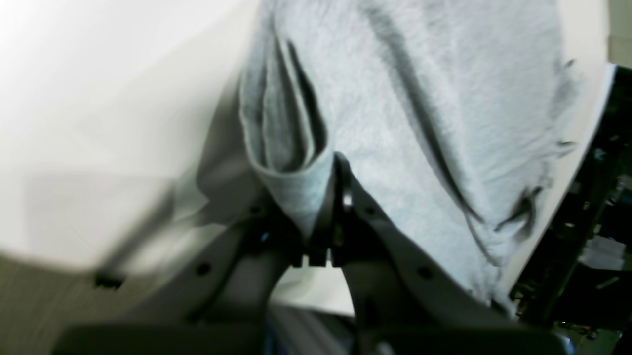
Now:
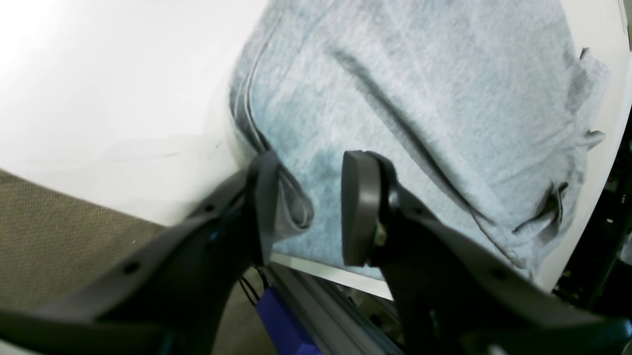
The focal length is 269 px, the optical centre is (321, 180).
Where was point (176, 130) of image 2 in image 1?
[126, 161]
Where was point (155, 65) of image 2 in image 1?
[97, 78]
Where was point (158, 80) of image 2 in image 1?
[102, 98]
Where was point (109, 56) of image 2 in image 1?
[29, 65]
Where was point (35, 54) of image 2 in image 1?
out of view
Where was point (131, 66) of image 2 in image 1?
[61, 78]
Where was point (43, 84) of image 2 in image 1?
out of view
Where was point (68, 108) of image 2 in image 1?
out of view
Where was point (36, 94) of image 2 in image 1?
out of view
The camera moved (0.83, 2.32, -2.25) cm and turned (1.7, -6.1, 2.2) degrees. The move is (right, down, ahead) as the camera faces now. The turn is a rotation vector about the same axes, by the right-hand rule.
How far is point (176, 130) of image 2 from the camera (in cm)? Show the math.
In image 1: (126, 161)
Lens distortion: small
Corrected for the turn = (126, 161) rotated by (-1.7, 6.1, -2.2) degrees = (167, 176)
Shift in y = 176 - 130 = 46 px
Pixels from centre = 176 - 180 = -4 px
Depth = (focal length * move down - pixels from centre * move ahead) / shift = (269 * 2.32 - (-4) * (-2.25)) / 46 = (624.08 - 9) / 46 = 615.08 / 46 = 13.4 cm
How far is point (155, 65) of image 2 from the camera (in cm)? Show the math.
In image 1: (97, 78)
Lens distortion: small
Corrected for the turn = (97, 78) rotated by (-1.7, 6.1, -2.2) degrees = (140, 102)
Shift in y = 102 - 65 = 37 px
Pixels from centre = 102 - 180 = -78 px
Depth = (focal length * move down - pixels from centre * move ahead) / shift = (269 * 2.32 - (-78) * (-2.25)) / 37 = (624.08 - 175.5) / 37 = 448.58 / 37 = 12.1 cm
